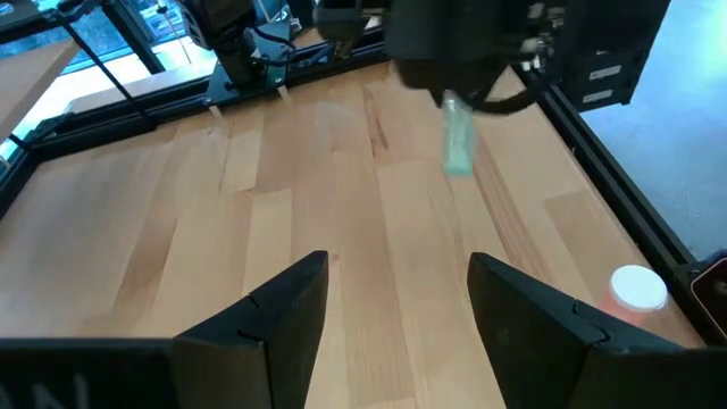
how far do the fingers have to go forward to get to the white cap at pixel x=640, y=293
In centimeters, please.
7.8 cm

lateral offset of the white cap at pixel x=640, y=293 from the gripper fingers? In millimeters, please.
142 mm right

